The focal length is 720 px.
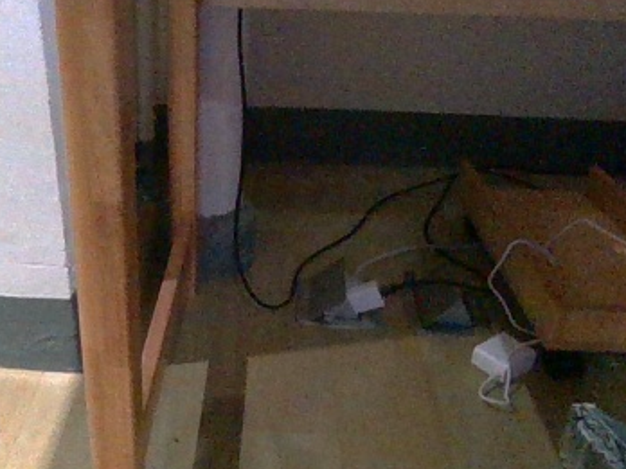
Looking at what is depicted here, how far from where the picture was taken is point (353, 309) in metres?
1.02

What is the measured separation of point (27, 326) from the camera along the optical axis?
0.82 m

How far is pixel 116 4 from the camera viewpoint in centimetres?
39.9

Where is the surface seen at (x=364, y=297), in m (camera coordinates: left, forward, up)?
(-0.070, 1.035, -0.090)

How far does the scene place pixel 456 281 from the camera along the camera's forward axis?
3.706 ft

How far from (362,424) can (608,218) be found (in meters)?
0.57

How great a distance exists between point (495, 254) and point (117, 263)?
2.488 feet

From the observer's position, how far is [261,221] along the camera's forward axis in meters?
1.24

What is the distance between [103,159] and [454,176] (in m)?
1.07

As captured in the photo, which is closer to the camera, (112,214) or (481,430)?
(112,214)

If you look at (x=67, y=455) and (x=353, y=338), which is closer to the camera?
(x=67, y=455)

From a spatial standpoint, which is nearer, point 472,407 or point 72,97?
point 72,97

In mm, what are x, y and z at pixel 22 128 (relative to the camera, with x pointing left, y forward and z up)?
(294, 703, 109)

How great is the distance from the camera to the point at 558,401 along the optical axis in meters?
0.91

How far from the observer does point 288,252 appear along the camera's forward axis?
3.808ft

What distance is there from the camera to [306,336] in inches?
38.15

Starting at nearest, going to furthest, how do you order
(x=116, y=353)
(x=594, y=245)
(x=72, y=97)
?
1. (x=72, y=97)
2. (x=116, y=353)
3. (x=594, y=245)

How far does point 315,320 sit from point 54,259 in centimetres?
38.0

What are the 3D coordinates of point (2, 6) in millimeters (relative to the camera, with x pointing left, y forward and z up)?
(289, 647, 214)

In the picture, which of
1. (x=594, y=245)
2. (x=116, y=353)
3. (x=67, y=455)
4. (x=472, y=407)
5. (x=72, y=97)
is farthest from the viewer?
(x=594, y=245)

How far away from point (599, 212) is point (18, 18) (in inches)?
35.60

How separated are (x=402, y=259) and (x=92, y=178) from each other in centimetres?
79.5

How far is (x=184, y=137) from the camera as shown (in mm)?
879
